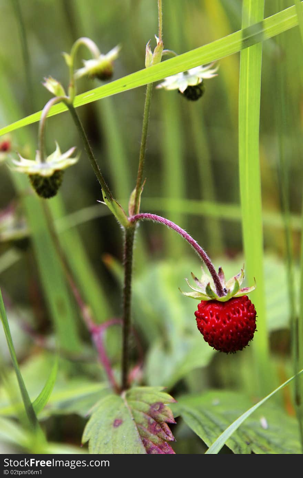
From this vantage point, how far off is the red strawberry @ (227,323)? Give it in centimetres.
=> Looks like 11 centimetres.
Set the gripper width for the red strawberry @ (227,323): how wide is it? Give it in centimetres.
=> 1 centimetre, roughly.
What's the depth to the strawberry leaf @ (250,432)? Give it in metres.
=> About 0.13 metres from the camera.
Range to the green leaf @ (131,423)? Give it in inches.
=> Close to 5 inches.
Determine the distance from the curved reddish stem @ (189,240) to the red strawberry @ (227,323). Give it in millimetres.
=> Approximately 16 millimetres.
